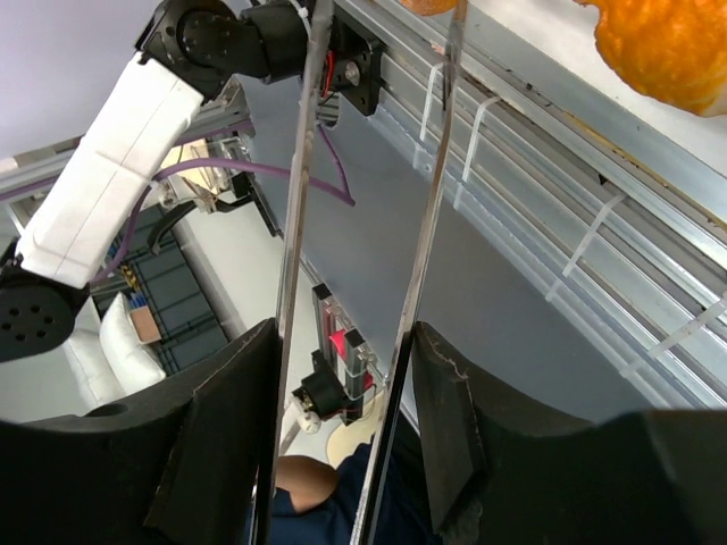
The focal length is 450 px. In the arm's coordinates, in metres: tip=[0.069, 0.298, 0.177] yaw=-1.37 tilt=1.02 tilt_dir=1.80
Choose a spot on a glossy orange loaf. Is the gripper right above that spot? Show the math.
Glossy orange loaf: at (665, 45)
Going straight down, the gripper lands at: (665, 165)
Error right in the image ≈ -0.001 m
Error up in the image ≈ 0.066 m
Image right, in the arm's axes = (cos(yaw), sin(yaw)) = (cos(-1.37), sin(-1.37)) = (0.199, -0.980)
Image up, in the arm's axes = (-sin(yaw), cos(yaw)) = (0.980, 0.199)
Move = error right × image right + error up × image up = -0.001 × (0.199, -0.980) + 0.066 × (0.980, 0.199) = (0.064, 0.014) m
Target = tip + move = (0.069, 0.298) + (0.064, 0.014) = (0.133, 0.312) m
Length of the move = √(0.064² + 0.014²) = 0.066 m
Lined up (within 0.02 m)? 0.066 ≥ 0.02, so no
